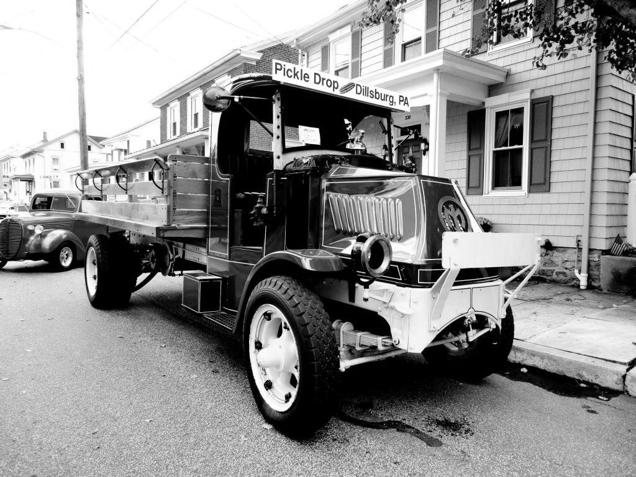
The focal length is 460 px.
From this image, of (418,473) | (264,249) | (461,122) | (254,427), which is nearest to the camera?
(418,473)

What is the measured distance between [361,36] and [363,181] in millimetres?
9879

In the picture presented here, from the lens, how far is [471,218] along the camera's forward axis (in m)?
3.31

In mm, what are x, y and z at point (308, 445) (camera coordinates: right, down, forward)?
(-55, 1266, 2803)

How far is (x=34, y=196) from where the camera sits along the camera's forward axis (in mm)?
11203

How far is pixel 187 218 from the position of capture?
4.60 m

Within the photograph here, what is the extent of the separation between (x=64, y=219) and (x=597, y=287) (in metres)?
10.8

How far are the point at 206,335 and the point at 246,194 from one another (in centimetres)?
184

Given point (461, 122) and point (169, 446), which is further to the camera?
point (461, 122)

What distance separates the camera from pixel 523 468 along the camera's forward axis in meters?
2.59

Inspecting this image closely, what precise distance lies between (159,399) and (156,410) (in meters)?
0.18

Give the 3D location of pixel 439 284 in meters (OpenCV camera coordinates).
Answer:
(0.73, 0.28, 2.75)

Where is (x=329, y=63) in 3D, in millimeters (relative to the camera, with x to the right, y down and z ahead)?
(323, -4919, 12859)

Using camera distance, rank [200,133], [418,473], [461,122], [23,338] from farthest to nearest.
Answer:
1. [200,133]
2. [461,122]
3. [23,338]
4. [418,473]

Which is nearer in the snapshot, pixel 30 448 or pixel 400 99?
pixel 30 448

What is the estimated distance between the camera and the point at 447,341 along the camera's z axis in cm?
321

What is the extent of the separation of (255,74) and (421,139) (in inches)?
66.1

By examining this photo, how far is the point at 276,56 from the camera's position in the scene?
19906 mm

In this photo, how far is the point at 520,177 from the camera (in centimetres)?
866

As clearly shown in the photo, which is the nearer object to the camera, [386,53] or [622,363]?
[622,363]

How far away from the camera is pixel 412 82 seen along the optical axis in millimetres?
8547

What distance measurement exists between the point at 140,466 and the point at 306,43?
12905mm

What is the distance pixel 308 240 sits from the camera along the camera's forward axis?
3.54 meters
